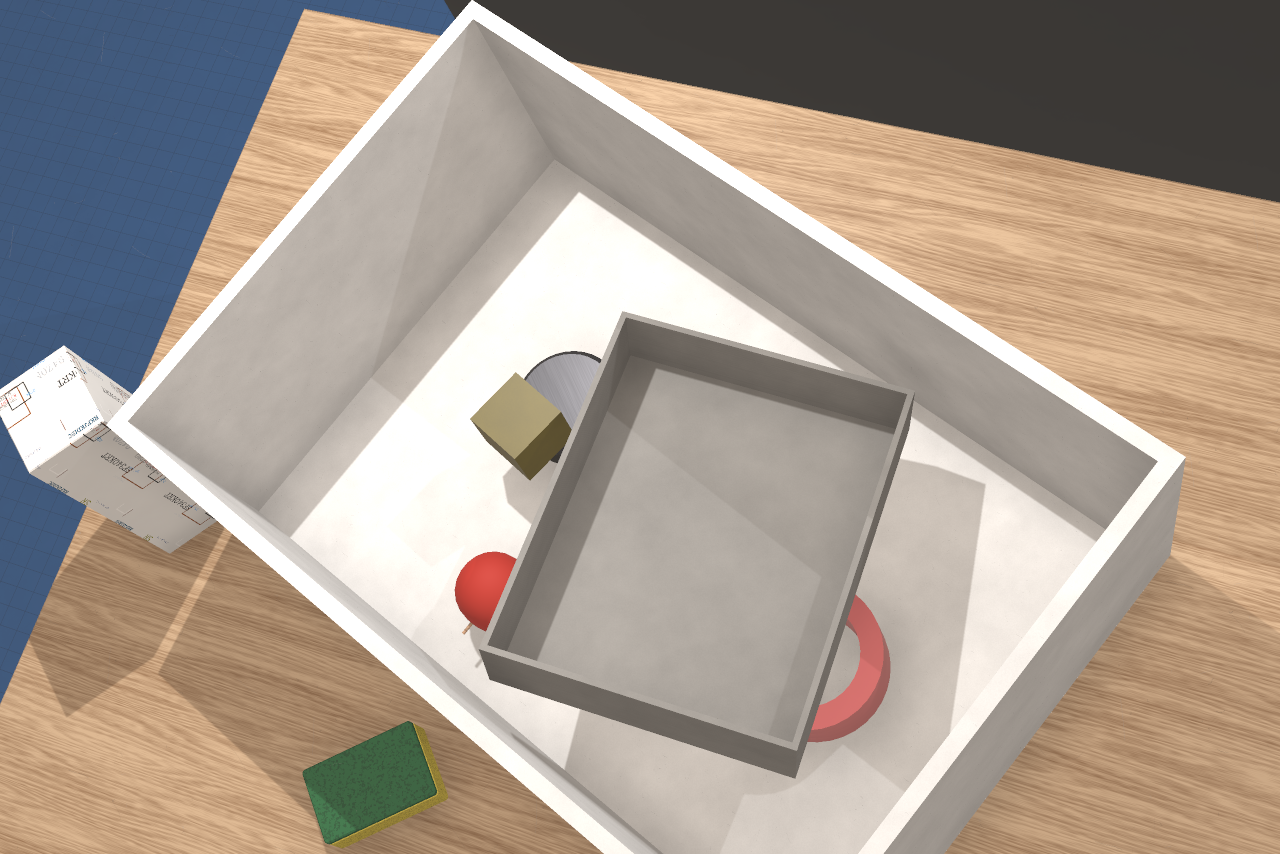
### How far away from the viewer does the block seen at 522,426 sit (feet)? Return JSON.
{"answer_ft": 4.4}

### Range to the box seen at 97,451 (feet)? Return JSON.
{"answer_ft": 4.2}

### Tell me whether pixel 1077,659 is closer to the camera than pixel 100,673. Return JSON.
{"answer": true}

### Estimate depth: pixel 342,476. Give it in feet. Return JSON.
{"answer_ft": 4.7}

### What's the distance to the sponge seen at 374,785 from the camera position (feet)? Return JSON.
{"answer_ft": 4.3}

